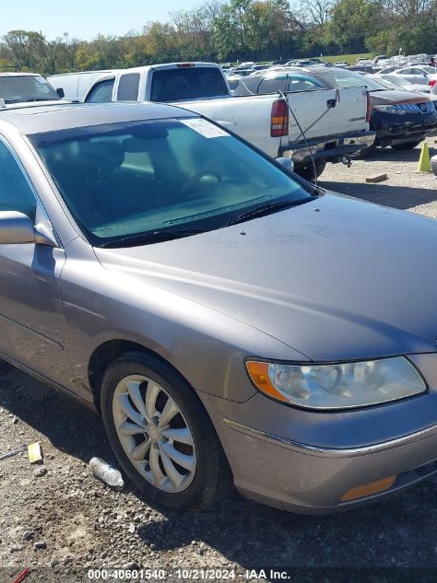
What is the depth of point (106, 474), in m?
3.166
